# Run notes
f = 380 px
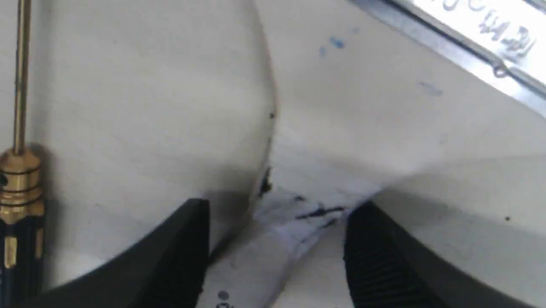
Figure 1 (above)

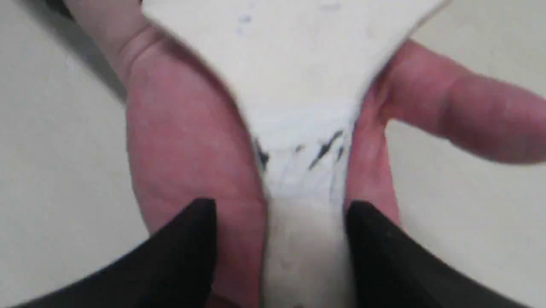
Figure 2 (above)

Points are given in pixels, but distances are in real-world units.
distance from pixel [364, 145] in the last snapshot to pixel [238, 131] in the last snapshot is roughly 1.6 inches
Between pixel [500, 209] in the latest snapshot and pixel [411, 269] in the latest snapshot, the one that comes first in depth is pixel [411, 269] in the latest snapshot.
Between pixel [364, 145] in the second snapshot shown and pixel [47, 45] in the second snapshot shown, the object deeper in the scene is pixel [47, 45] in the second snapshot shown.
